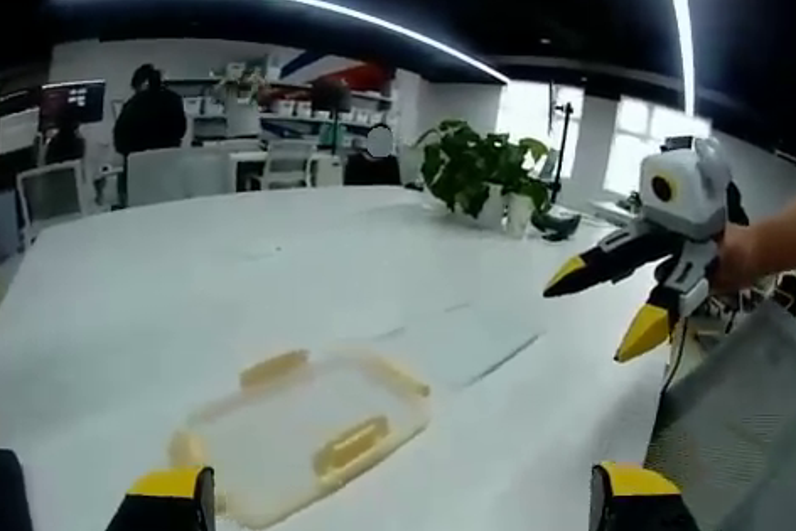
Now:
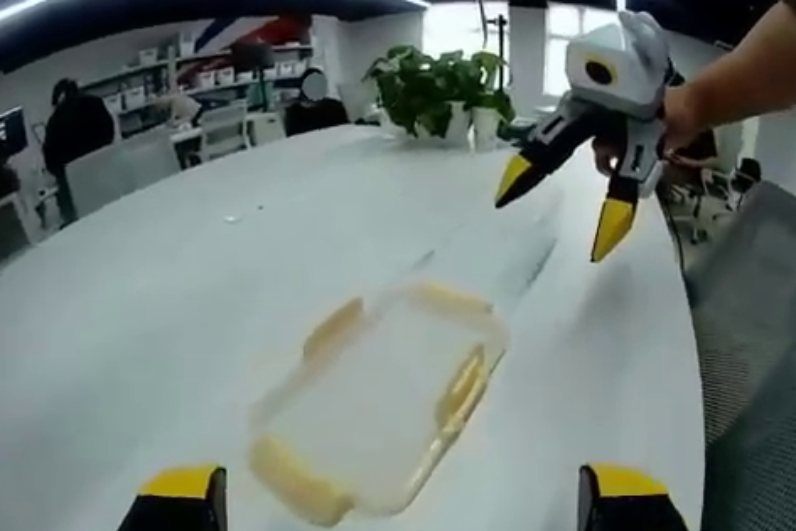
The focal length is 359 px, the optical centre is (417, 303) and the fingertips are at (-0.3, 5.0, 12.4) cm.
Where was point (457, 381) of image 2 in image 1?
[343, 441]
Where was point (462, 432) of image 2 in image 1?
[345, 486]
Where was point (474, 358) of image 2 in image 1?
[370, 426]
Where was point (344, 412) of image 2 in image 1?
[255, 438]
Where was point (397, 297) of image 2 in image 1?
[345, 360]
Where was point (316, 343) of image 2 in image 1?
[255, 377]
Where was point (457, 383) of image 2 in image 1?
[342, 442]
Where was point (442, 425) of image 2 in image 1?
[320, 474]
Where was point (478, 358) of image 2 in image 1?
[374, 427]
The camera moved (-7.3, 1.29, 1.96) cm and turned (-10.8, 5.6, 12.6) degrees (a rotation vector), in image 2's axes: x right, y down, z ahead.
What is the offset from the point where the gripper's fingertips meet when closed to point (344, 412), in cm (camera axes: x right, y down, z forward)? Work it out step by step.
Same point in image 1: (255, 438)
Lens distortion: too large to triangulate
Estimated depth ≈ 20.7 cm
Right of the camera ≈ -4.4 cm
Down from the camera ≈ 6.6 cm
From the fingertips = (right, down, depth) - fingertips = (-4.4, 6.6, 20.7) - (-0.3, 5.0, 12.4) = (-4.1, 1.6, 8.3) cm
Between the fingers? no
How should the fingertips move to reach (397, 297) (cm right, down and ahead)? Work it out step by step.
Same point in image 1: (345, 360)
Lens distortion: small
With the camera's turn undone = (345, 360) rotated by (10.8, -5.6, -12.6) degrees = (316, 311)
Parallax in x = 316 - 397 = -81 px
Pixels from centre = 316 - 417 = -101 px
Depth = (focal length · move right - pixels from centre · move ahead) / parallax = (359 · (-7.3) - (-101) · 1.96) / (-81) = (-2620.7 - (-197.96)) / (-81) = -2422.74 / (-81) = 29.9 cm
Right of the camera = (x - centre x) · depth / focal length = (397 - 417) · 29.9 / 359 = -1.7 cm
Down from the camera = (y - centre y) · depth / focal length = (297 - 303) · 29.9 / 359 = -0.5 cm
From the fingertips = (right, down, depth) - fingertips = (-1.7, -0.5, 29.9) - (-0.3, 5.0, 12.4) = (-1.4, -5.5, 17.5) cm
Between the fingers? no
